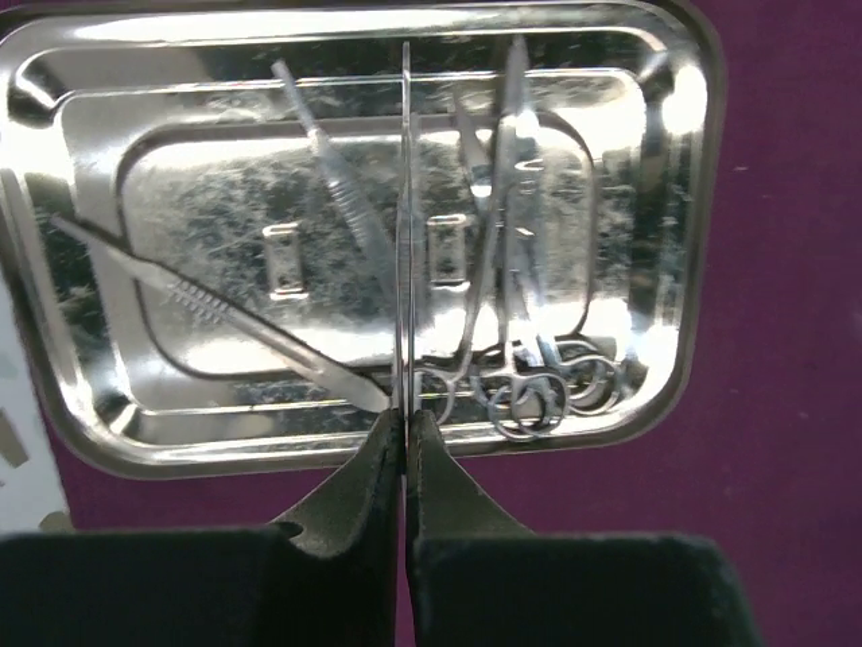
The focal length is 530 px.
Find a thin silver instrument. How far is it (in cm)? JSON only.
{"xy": [354, 208], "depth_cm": 18.7}
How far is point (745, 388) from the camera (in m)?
0.224
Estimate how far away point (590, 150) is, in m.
0.186
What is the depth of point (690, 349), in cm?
21.3
